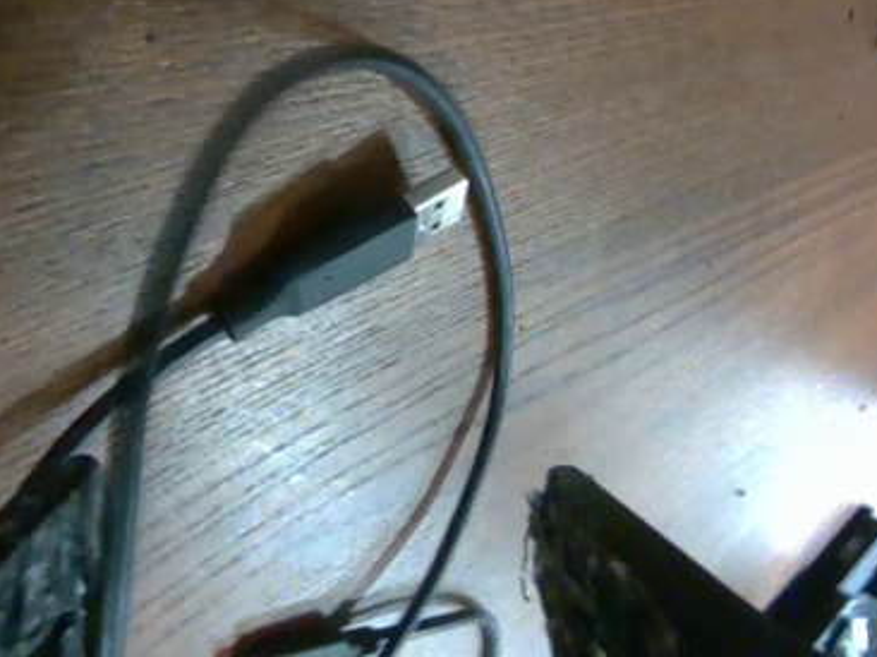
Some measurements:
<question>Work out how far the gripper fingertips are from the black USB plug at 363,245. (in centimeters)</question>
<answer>5.1</answer>
